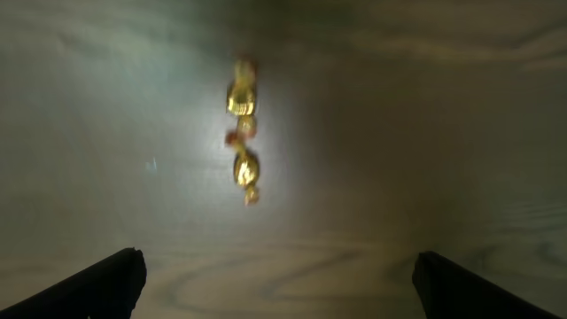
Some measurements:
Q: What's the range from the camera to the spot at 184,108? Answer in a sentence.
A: The depth is 21.3 centimetres.
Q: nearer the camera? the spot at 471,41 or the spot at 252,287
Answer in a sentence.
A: Pretty sure it's the spot at 471,41.
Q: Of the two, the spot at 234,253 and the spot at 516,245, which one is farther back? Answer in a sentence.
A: It would be the spot at 516,245.
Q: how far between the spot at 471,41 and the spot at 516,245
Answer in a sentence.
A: My estimate is 23.0 centimetres.
